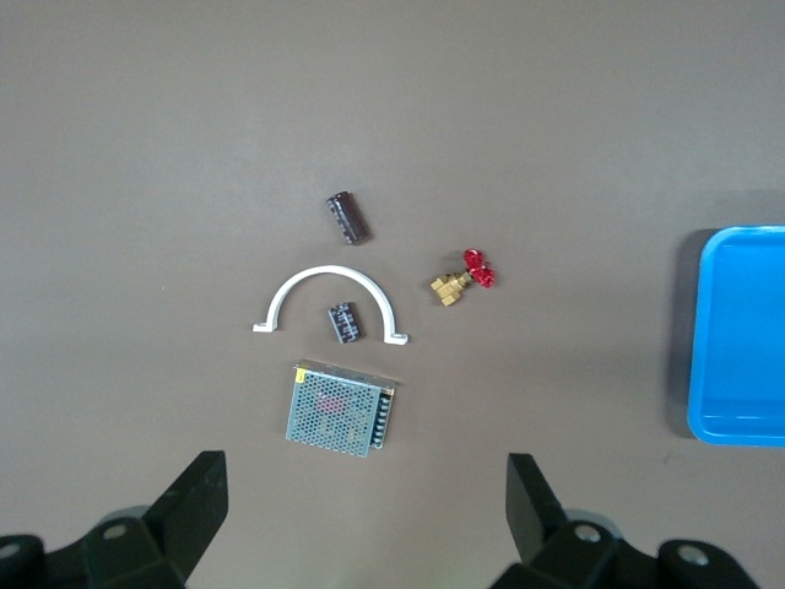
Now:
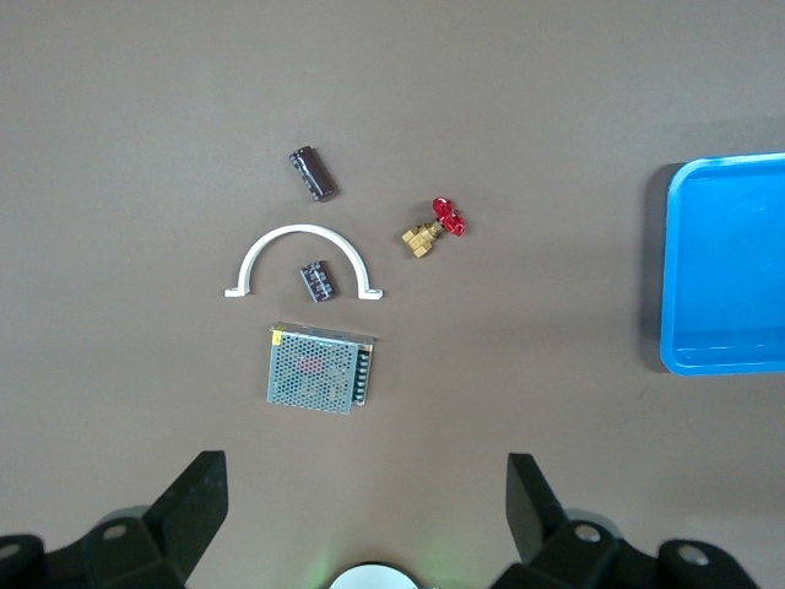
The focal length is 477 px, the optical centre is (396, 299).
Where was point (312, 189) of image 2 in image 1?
[346, 233]
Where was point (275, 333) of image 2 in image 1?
[299, 370]
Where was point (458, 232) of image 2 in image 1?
[487, 284]
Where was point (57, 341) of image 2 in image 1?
[86, 363]
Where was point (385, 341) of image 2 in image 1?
[407, 386]
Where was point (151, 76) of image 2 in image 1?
[201, 117]
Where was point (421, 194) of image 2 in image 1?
[452, 244]
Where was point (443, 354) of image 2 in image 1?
[464, 403]
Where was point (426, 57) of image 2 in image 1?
[465, 113]
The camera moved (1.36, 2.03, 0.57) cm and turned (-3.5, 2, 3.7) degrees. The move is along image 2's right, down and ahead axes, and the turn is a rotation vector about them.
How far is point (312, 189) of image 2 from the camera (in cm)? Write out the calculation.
Match in image 1: (346, 233)
Lens distortion: small
With the camera's turn undone = (346, 233) rotated by (3.5, -2, -3.7) degrees = (323, 207)
Shift in y = 207 - 189 = 18 px
Pixels from centre = 207 - 299 = -92 px
Depth = (focal length × move down - pixels from centre × move ahead) / shift = (477 × 2.03 - (-92) × 0.57) / 18 = (968.31 - (-52.44)) / 18 = 1020.75 / 18 = 56.7 cm
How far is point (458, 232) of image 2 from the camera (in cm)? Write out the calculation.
Match in image 1: (487, 284)
Lens distortion: small
With the camera's turn undone = (487, 284) rotated by (3.5, -2, -3.7) degrees = (468, 250)
Shift in y = 250 - 232 = 18 px
Pixels from centre = 250 - 299 = -49 px
Depth = (focal length × move down - pixels from centre × move ahead) / shift = (477 × 2.03 - (-49) × 0.57) / 18 = (968.31 - (-27.93)) / 18 = 996.24 / 18 = 55.3 cm
